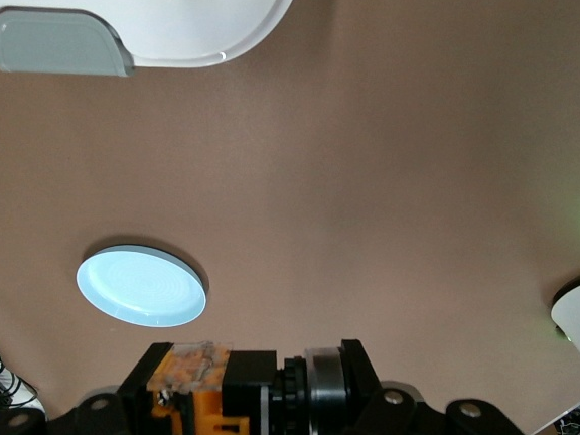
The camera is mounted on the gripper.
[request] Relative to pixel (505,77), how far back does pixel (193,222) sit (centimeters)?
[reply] 14 centimetres.
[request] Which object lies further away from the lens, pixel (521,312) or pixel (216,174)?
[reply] Pixel (521,312).
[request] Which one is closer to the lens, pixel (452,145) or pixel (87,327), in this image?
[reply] Pixel (452,145).
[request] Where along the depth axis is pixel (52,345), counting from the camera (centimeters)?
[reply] 72 centimetres.
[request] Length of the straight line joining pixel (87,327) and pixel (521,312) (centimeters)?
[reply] 71 centimetres.
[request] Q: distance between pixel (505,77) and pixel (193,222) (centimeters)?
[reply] 36 centimetres.
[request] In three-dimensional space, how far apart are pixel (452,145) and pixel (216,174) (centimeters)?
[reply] 25 centimetres.
